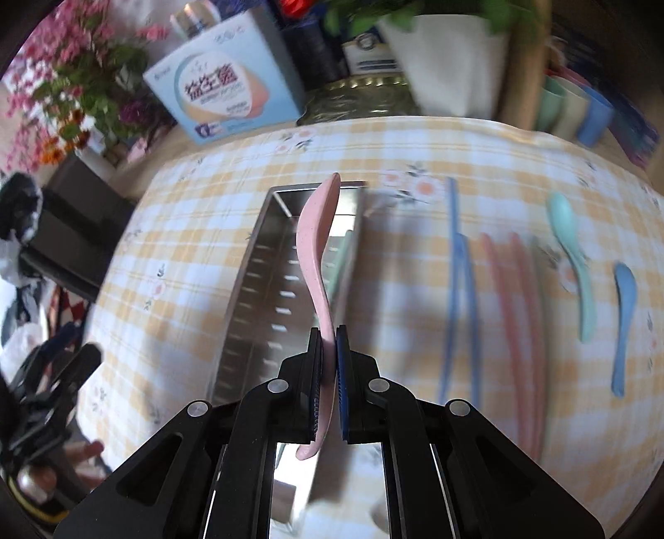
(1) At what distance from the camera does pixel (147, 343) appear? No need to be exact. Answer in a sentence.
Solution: From the lens, pixel (147, 343) is about 10 in away.
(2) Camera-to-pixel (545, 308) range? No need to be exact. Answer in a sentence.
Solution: From the lens, pixel (545, 308) is about 6 in away.
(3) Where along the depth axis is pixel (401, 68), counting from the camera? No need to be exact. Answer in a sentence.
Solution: In camera coordinates, pixel (401, 68) has a depth of 10 in.
